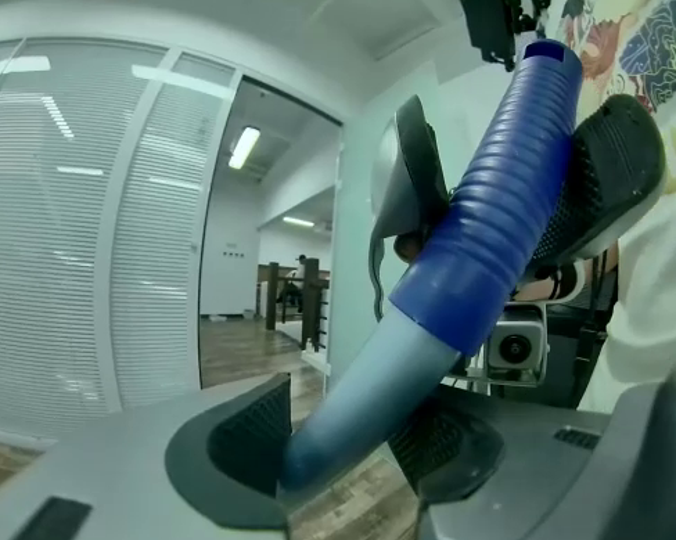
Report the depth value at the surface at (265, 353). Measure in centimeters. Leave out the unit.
276.9

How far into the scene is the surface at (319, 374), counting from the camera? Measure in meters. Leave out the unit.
2.260

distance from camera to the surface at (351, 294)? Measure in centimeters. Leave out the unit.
151.1

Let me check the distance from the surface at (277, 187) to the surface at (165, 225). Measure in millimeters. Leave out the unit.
3702

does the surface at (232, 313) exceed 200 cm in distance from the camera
Yes

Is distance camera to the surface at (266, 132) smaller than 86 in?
No

